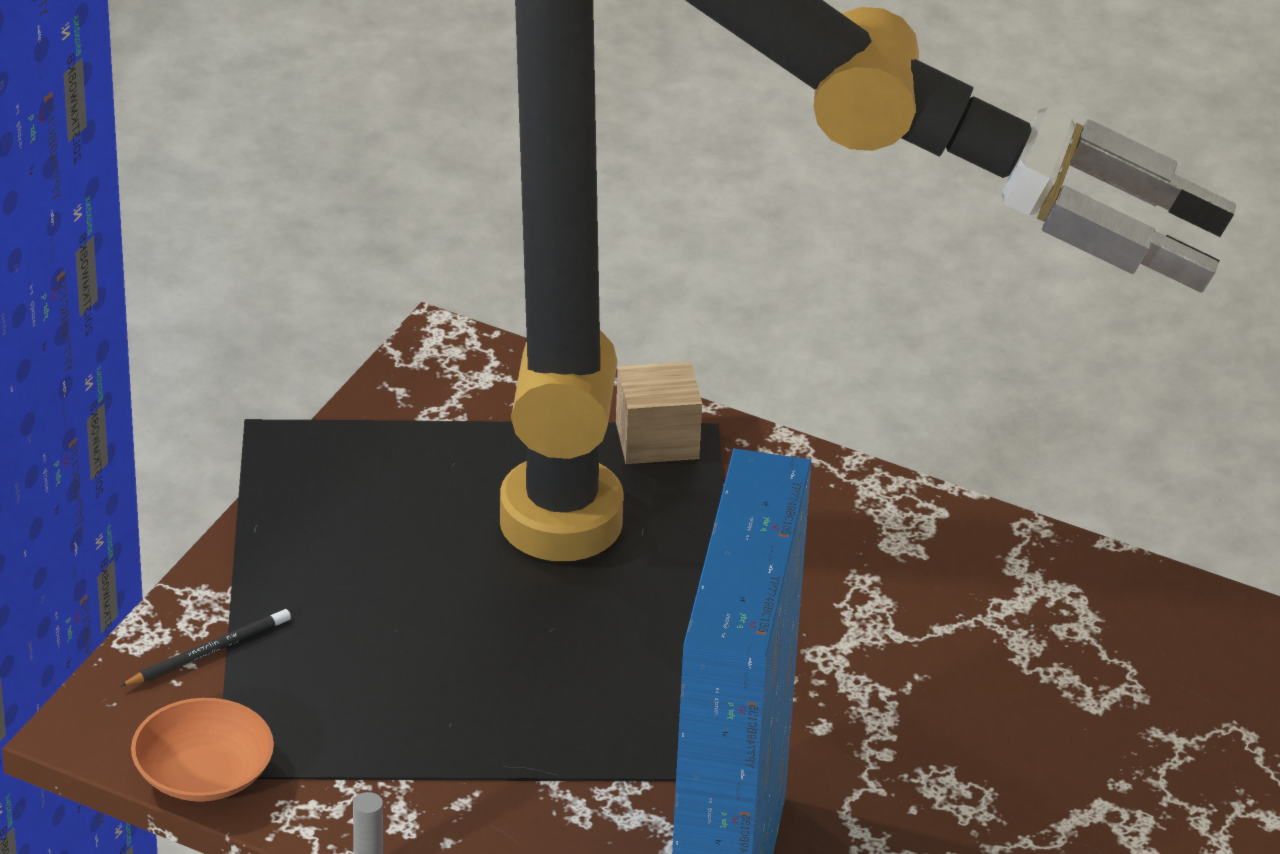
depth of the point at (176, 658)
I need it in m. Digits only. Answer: 2.91
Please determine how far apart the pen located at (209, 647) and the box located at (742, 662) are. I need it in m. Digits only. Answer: 0.57
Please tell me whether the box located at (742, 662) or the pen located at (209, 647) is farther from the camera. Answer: pen
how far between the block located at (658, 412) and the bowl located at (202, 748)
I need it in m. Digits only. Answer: 0.47
